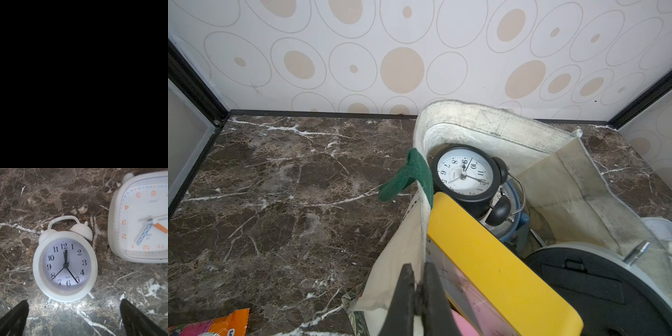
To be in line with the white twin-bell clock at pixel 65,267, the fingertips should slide 13 mm left.
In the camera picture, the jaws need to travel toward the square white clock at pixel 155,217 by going up.
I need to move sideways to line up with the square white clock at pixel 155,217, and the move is 94 mm right.
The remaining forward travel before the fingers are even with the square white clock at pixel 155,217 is 52 mm.
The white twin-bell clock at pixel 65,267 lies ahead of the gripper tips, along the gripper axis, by 44 mm.
